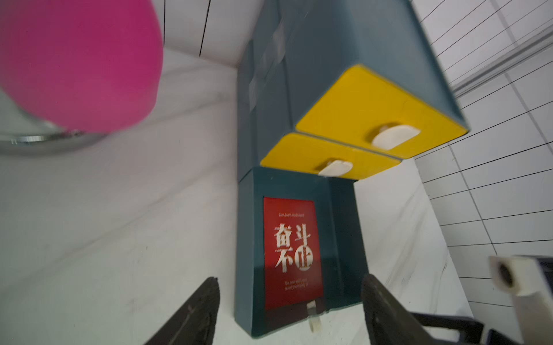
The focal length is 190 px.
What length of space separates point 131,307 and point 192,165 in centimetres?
15.5

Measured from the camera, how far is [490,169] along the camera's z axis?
0.507 meters

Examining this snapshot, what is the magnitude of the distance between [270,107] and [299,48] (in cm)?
6.1

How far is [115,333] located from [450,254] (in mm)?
764

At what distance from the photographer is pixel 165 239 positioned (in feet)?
0.730

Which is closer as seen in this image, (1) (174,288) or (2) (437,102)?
(2) (437,102)

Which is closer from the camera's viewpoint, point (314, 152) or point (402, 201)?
point (314, 152)

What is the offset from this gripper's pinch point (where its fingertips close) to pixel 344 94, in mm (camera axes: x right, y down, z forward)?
(45, -104, 47)

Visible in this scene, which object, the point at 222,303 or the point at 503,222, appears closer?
the point at 222,303

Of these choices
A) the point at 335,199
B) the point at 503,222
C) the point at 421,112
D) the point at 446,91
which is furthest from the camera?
the point at 503,222

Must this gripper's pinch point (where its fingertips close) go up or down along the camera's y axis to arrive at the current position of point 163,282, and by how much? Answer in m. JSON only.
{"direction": "down", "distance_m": 0.061}

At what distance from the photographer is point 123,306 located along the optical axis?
18.7 centimetres

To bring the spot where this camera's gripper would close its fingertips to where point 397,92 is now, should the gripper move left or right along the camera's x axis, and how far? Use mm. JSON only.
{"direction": "right", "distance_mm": 84}

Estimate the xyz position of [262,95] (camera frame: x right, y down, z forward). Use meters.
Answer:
(-0.026, -0.091, 0.242)

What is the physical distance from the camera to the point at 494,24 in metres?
0.390

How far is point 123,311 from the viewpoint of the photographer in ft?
0.611

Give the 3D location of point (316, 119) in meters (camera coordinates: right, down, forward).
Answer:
(0.028, -0.042, 0.165)

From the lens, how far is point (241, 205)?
10.40 inches

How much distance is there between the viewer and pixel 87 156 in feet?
0.690

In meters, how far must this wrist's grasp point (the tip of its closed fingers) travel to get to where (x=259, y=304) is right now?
0.190

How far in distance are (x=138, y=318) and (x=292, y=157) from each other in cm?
21.8

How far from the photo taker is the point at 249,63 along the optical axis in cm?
31.1

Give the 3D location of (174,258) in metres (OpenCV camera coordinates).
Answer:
(-0.125, 0.092, 0.220)

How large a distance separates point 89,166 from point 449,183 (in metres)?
0.797

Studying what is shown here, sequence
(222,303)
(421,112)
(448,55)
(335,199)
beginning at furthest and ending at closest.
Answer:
1. (448,55)
2. (335,199)
3. (222,303)
4. (421,112)

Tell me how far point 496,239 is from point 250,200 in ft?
2.143

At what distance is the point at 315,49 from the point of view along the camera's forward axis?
0.157 metres
